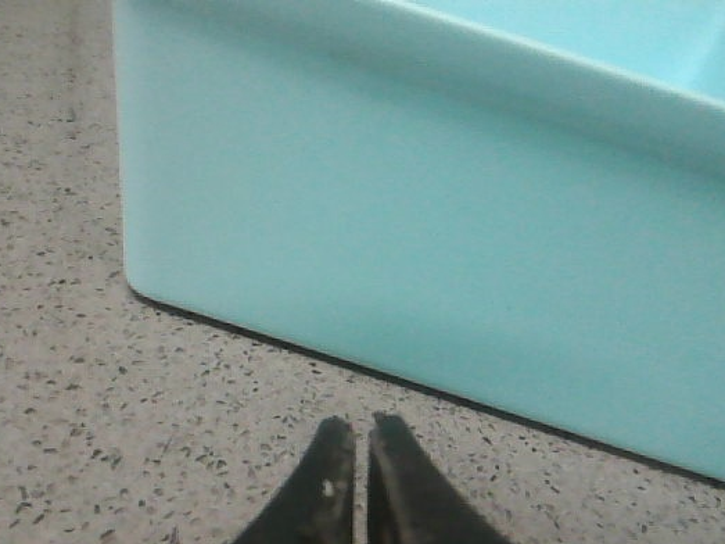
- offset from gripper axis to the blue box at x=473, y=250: right 1.1 inches and up 1.0 inches
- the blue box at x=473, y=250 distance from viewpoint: 6.6 inches
